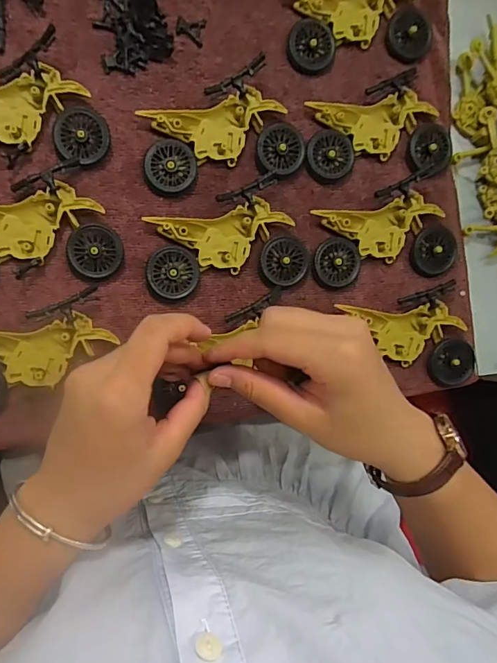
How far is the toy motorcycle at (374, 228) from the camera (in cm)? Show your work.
Edges: (312, 215), (430, 170)
True size ≈ 9.6 cm
Apparent size = √((430 - 312)² + (215 - 170)²) = 126 px
Focal length ≈ 430 px
Distance = focal length × true size / apparent size = 430 × 9.6 / 126 = 32.8 cm
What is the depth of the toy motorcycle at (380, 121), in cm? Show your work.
Edges: (304, 106), (416, 70)
True size ≈ 9.1 cm
Apparent size = √((416 - 304)² + (106 - 70)²) = 118 px
Distance = focal length × true size / apparent size = 430 × 9.1 / 118 = 33.2 cm
